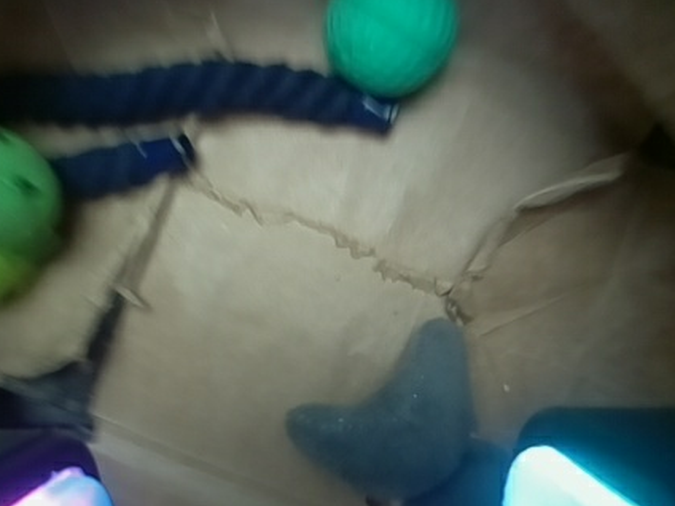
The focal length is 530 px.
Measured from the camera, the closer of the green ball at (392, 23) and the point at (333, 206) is the green ball at (392, 23).
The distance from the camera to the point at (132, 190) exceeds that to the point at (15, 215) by 0.036m.
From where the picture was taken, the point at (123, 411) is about 0.176m away.
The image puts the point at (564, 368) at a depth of 0.185m.
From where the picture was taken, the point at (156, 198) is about 0.177m away.
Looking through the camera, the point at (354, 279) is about 0.182m away.
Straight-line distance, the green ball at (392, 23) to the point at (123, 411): 0.155m.
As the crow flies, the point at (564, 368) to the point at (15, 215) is 0.182m.
